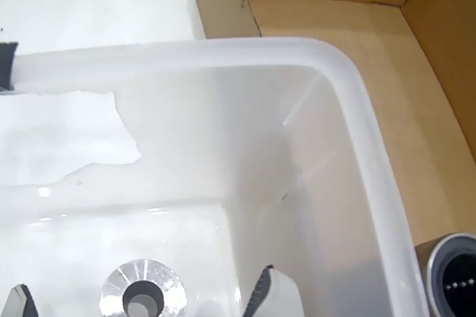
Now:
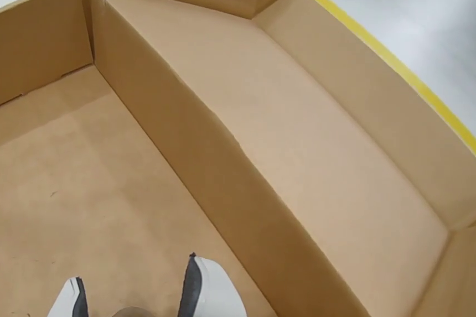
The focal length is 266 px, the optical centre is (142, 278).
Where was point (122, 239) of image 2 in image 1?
[410, 157]
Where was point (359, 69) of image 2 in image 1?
out of view
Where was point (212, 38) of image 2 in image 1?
out of view
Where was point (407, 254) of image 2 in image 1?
out of view
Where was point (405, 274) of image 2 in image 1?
out of view
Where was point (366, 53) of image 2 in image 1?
out of view
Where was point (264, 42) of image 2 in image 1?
out of view
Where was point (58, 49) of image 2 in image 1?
out of view
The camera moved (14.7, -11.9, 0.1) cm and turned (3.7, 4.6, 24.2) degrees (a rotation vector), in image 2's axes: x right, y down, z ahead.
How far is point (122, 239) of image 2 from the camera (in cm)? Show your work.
Same point in image 1: (410, 157)
Lens distortion: too large to triangulate
Depth ~ 19.7 cm
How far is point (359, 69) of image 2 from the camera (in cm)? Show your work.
Same point in image 1: out of view, so can't triangulate
Depth ~ 23.0 cm
